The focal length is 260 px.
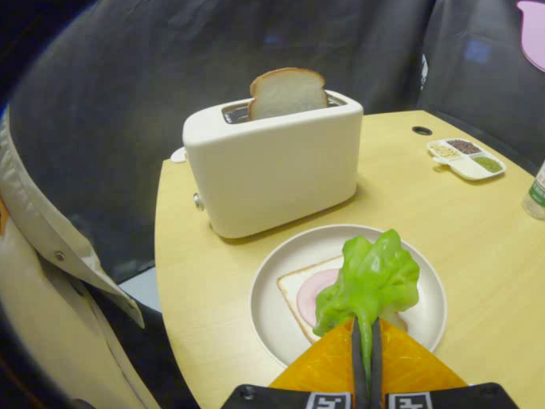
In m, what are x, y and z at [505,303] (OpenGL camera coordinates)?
(0.271, -0.142, -0.199)

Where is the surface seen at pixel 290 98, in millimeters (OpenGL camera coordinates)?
(10, 139, -280)

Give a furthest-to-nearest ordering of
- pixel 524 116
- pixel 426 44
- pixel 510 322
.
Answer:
pixel 426 44 > pixel 524 116 > pixel 510 322

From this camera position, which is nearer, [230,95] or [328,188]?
[328,188]

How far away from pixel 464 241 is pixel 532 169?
503mm

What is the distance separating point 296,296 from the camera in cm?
25.1

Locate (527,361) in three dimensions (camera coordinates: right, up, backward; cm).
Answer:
(26.0, -21.0, -13.0)

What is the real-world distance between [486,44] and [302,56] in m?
0.560

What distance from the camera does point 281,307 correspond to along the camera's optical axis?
0.257m

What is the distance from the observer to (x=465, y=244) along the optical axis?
0.932 feet

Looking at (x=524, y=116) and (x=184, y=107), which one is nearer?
(x=524, y=116)

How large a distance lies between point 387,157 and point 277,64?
49.4 cm

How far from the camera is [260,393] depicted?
0.066 metres

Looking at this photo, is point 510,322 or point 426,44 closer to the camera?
point 510,322

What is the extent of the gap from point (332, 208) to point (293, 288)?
16.7 cm

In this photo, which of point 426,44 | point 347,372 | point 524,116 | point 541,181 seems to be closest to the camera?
point 347,372

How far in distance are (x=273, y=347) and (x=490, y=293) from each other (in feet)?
0.886

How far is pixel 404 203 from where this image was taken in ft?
1.208

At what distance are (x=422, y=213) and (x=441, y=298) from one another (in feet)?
0.590

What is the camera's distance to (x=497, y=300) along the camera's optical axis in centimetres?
20.6

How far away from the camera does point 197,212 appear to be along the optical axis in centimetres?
41.9

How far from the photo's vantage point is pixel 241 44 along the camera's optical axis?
24.51 inches

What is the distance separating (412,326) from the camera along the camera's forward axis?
211 millimetres
